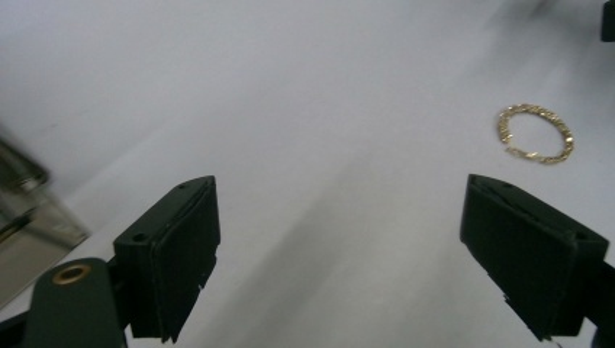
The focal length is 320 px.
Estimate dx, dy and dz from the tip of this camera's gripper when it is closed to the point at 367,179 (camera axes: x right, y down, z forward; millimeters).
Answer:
(23, -5, 61)

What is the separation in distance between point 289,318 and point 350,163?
0.087 meters

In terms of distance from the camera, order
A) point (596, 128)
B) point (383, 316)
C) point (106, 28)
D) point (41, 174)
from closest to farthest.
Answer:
point (383, 316), point (41, 174), point (596, 128), point (106, 28)

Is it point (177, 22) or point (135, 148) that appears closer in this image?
point (135, 148)

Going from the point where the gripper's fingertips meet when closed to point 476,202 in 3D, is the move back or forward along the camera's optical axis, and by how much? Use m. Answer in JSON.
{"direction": "back", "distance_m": 0.024}

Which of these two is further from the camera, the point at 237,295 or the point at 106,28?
the point at 106,28

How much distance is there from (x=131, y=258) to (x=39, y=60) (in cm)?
22.7

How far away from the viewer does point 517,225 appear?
7.5cm

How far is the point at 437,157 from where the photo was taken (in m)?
0.183

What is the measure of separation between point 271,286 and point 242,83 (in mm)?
130

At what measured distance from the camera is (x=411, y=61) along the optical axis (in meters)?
0.222

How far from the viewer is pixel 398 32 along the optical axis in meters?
0.238

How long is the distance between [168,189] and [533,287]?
159 millimetres

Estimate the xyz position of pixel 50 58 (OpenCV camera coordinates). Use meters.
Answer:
(-0.174, -0.078, 0.211)

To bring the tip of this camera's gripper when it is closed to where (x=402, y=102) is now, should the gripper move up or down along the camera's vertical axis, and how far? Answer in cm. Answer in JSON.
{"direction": "up", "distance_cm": 5.4}

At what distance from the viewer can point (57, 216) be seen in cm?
15.7

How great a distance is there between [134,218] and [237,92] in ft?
0.317

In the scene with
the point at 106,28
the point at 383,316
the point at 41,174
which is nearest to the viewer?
the point at 383,316

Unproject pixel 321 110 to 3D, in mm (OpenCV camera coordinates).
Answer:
(8, -40, 197)

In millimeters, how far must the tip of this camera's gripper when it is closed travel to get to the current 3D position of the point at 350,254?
52

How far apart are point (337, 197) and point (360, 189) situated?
1.4 centimetres

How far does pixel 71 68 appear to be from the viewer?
207 mm

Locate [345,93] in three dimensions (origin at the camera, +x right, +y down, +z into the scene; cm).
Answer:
(2.5, -5.3, 20.5)

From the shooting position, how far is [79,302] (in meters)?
0.054

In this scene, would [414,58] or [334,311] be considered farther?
[414,58]

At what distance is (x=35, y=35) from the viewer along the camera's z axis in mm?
222

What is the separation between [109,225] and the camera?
156 mm
